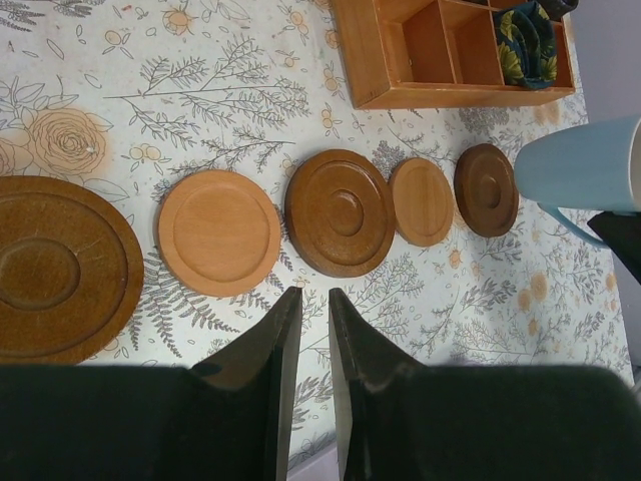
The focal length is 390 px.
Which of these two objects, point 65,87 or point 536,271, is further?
point 536,271

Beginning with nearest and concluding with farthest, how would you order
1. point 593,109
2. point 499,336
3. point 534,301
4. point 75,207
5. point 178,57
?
point 75,207 < point 178,57 < point 499,336 < point 534,301 < point 593,109

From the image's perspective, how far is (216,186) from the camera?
0.899ft

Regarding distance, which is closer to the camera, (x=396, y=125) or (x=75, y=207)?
(x=75, y=207)

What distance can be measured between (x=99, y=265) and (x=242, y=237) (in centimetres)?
9.3

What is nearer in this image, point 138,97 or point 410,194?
point 138,97

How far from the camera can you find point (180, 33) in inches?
10.78

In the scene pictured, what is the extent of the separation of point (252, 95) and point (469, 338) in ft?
1.079

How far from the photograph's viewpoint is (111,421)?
1.20 inches

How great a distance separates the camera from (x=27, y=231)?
0.694ft

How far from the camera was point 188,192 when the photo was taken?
0.862 feet

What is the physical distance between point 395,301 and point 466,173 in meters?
0.169

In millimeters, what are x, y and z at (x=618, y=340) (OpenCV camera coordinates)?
(488, 155, 636)

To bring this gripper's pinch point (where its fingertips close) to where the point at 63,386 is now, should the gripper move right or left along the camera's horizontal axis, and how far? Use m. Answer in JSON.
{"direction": "left", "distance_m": 0.018}

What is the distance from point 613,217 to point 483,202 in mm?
127

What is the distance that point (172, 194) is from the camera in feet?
0.843

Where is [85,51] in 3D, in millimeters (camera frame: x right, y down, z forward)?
(-148, -121, 240)

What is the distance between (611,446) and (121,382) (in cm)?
4.0

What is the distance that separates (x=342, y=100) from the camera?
1.147 feet

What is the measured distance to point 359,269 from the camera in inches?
13.03

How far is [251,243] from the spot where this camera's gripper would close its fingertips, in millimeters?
147

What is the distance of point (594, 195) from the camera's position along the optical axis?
0.336m

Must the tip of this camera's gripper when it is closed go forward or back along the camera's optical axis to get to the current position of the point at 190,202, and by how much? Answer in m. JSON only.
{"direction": "forward", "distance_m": 0.114}

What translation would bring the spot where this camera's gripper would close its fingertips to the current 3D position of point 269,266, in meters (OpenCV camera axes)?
(-0.036, -0.004, 0.143)

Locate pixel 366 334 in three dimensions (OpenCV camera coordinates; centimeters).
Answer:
(1.1, 2.2, 9.7)

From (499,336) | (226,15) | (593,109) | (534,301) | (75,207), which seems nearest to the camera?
(75,207)

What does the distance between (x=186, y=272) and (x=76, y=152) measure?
0.098 meters
